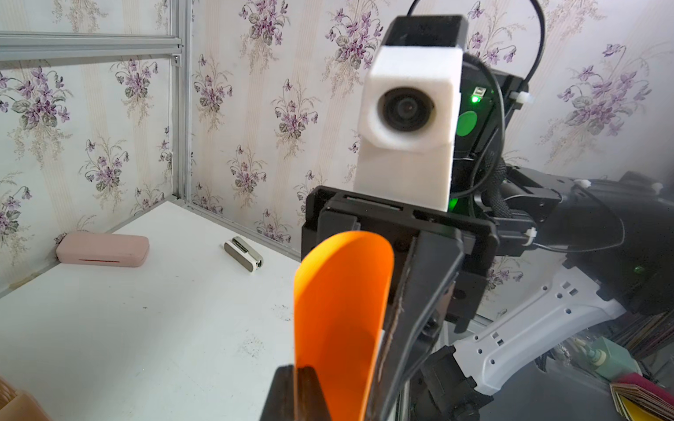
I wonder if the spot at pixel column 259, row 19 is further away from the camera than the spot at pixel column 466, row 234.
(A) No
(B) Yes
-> B
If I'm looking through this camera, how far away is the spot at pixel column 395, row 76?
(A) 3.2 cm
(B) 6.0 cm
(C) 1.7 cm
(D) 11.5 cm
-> D
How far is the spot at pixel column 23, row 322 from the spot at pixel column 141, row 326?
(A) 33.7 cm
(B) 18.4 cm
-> B
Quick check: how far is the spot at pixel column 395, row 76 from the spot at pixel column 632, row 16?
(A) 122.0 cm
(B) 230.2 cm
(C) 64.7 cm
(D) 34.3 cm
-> C
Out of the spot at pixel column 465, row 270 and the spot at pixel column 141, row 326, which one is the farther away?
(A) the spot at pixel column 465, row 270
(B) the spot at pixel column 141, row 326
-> B
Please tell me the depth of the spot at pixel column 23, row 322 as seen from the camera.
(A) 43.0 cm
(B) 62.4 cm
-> A
